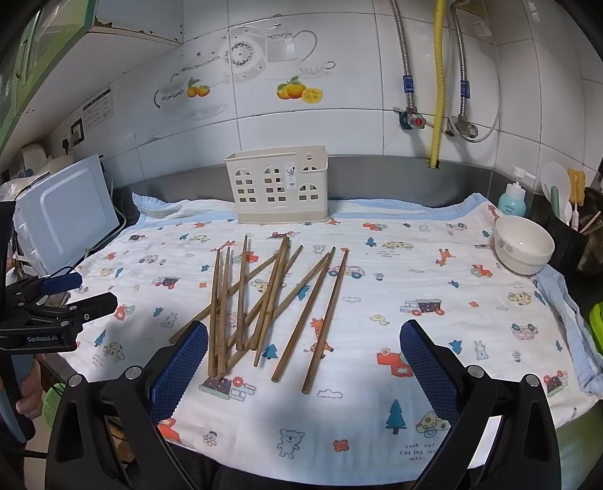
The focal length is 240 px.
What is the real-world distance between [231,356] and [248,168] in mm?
333

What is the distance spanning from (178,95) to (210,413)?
25.50 inches

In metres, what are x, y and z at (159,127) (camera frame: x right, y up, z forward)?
(-0.379, 0.320, 0.504)

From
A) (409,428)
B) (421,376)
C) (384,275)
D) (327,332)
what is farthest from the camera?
(384,275)

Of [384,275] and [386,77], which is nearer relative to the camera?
[384,275]

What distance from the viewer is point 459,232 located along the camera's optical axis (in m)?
0.399

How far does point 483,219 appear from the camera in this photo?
1.276ft

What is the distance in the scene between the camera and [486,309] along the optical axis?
0.771 ft

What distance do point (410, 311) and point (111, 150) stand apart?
2.865ft

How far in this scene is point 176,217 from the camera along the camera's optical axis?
569mm

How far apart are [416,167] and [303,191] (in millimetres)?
274

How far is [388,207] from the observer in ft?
1.689

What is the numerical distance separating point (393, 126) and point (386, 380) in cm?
50.0

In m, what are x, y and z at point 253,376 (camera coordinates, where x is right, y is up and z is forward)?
(-0.047, -0.128, 0.204)

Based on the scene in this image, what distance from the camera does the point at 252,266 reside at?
363mm

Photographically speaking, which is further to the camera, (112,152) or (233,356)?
(112,152)

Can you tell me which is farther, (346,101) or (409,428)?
(346,101)

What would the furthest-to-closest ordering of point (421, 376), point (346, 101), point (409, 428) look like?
point (346, 101)
point (409, 428)
point (421, 376)

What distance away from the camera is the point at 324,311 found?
27.5 centimetres

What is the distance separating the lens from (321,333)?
24.2 cm

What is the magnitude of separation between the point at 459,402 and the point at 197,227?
545 mm

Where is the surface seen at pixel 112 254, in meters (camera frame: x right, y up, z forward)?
(-0.457, -0.016, 0.444)

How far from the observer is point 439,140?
44.7 cm
